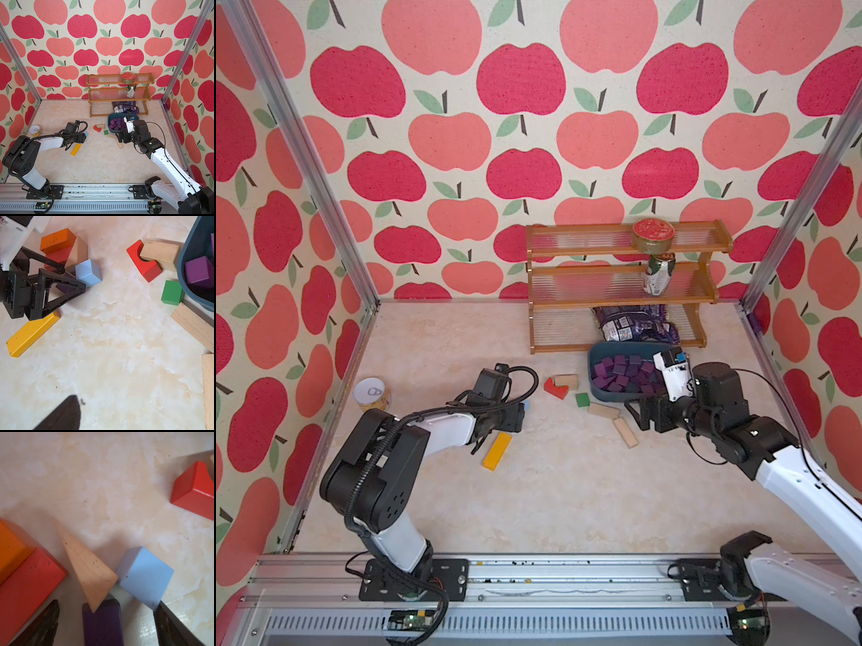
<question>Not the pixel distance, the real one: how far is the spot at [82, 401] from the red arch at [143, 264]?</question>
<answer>7.9 in.</answer>
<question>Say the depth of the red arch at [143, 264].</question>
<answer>12.5 in.</answer>
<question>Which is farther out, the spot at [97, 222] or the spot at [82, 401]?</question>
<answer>The spot at [97, 222].</answer>
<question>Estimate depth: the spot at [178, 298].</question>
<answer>11.3 in.</answer>
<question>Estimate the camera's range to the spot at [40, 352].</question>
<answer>16.1 in.</answer>
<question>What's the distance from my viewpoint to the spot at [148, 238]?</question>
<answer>14.2 in.</answer>
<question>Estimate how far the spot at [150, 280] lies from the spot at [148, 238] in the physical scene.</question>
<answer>3.3 in.</answer>
